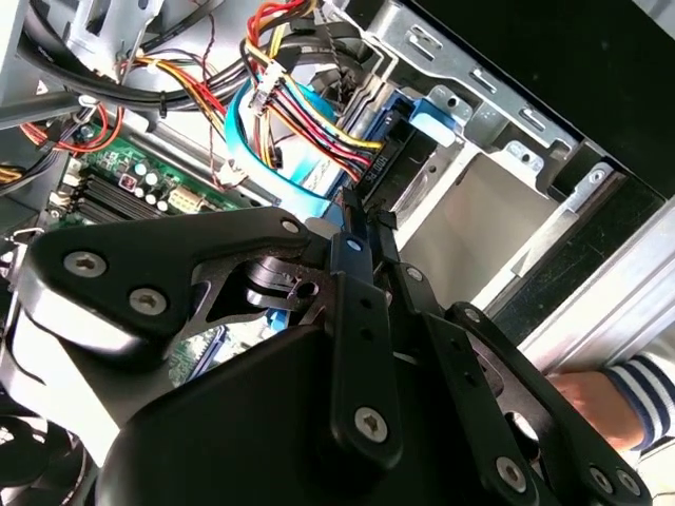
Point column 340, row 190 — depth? 16.4 cm
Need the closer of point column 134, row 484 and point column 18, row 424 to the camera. point column 134, row 484
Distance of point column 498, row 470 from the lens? 6.6 cm
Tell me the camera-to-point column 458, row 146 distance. 16.3 cm
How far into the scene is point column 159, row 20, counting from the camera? 27.5 cm
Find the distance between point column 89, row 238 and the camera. 7.5 cm
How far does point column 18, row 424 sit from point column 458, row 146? 38.0 cm
